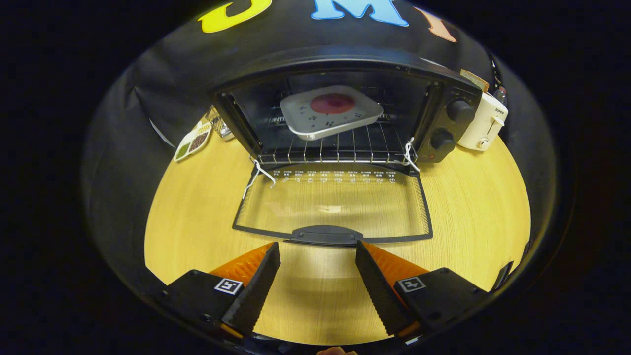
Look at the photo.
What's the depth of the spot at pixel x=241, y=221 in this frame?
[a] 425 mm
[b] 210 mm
[b]

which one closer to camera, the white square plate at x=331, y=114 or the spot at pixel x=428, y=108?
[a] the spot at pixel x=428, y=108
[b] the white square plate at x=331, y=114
[a]

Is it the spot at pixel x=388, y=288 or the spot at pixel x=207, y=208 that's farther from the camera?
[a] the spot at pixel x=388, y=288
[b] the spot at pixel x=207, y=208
[b]

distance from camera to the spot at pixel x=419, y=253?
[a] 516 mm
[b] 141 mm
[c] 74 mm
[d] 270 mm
[b]

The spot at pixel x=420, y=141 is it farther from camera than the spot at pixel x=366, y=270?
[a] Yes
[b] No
[a]

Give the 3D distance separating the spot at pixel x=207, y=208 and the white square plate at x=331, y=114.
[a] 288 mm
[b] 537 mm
[a]

